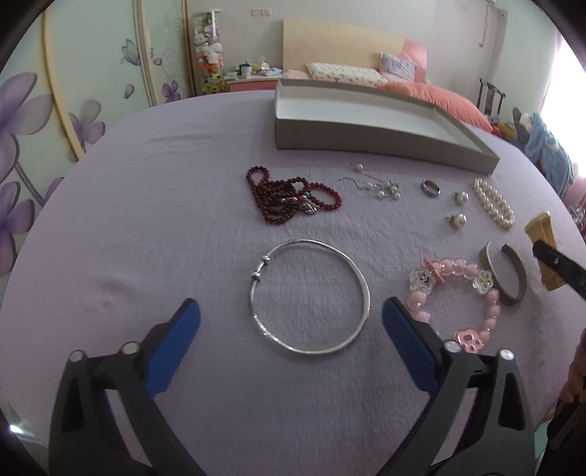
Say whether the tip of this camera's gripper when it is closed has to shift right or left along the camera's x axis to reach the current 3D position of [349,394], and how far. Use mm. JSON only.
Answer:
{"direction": "right", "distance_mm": 29}

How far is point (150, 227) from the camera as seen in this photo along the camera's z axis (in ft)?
0.503

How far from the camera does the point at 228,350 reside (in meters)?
0.104

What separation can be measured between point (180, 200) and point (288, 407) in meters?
0.169

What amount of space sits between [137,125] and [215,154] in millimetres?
248

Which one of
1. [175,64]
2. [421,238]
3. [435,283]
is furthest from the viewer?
[175,64]

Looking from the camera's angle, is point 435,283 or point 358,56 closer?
point 435,283

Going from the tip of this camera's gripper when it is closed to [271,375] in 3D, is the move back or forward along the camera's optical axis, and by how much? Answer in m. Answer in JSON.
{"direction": "back", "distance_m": 0.032}

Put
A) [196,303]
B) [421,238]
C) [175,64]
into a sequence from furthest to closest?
[175,64] → [421,238] → [196,303]

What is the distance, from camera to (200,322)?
11.0cm

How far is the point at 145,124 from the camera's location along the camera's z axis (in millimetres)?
293

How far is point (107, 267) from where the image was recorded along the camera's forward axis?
0.129 meters

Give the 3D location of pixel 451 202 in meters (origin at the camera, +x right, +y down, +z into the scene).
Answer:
(0.162, -0.037, 0.185)

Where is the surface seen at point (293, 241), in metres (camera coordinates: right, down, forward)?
(0.001, 0.002, 0.147)

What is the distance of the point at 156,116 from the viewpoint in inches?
12.35

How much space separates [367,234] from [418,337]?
9.3cm

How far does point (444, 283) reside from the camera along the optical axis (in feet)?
0.426

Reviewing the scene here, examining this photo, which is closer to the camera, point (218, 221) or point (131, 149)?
point (218, 221)

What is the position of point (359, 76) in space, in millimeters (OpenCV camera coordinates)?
(543, -1308, 1406)

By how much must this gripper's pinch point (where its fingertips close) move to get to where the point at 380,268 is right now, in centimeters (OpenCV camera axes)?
(5.8, -1.6, 0.7)

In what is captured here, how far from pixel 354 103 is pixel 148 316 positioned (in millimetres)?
406

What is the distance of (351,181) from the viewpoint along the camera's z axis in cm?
19.1

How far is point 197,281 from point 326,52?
2.253 m

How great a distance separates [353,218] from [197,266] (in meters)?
0.115

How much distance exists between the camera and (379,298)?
0.125 metres

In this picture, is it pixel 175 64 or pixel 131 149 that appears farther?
pixel 175 64

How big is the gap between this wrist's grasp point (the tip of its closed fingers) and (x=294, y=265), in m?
0.020
